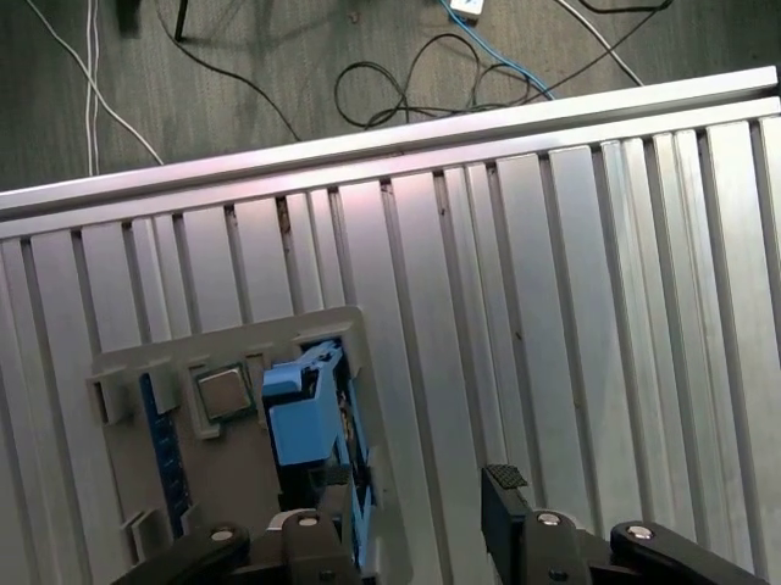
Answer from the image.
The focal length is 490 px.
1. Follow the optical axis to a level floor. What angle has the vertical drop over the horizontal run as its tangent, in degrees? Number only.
89
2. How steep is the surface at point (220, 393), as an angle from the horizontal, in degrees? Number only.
1
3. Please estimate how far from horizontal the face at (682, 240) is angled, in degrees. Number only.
0
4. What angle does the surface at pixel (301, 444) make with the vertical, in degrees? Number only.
86
